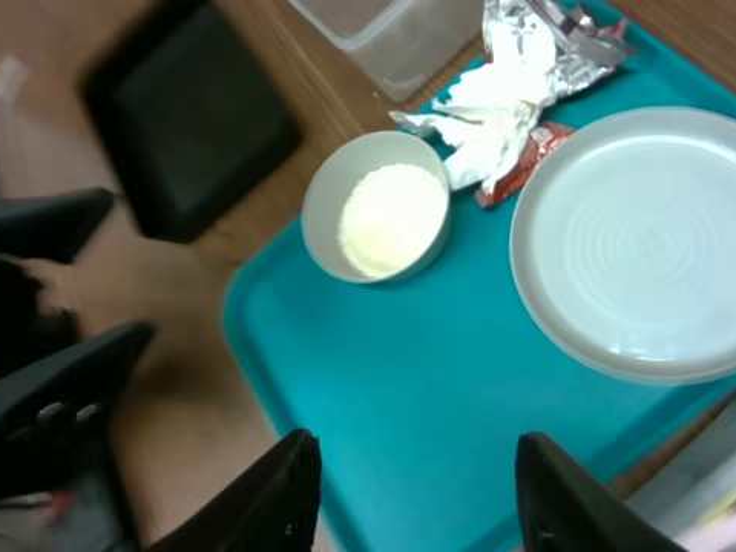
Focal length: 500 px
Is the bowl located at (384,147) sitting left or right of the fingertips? Left.
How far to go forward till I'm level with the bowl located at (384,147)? 329 millimeters.
